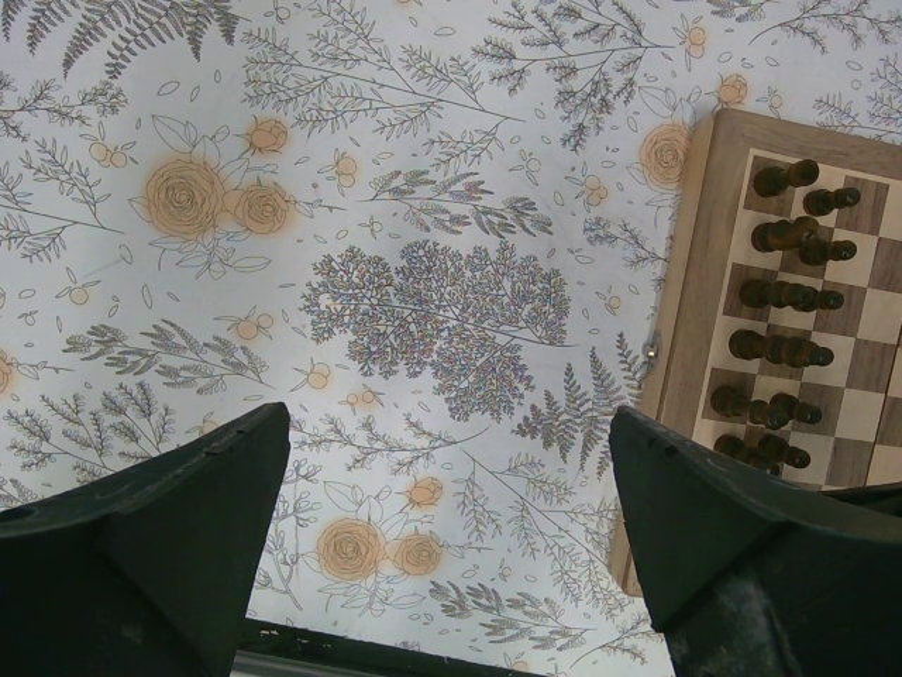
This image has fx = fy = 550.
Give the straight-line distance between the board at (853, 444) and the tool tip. 12.4 inches
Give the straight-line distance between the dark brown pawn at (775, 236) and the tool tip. 9.5 inches
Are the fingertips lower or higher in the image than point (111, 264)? lower
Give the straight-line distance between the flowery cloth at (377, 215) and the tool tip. 7.4 inches
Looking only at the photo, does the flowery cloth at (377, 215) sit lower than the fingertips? no
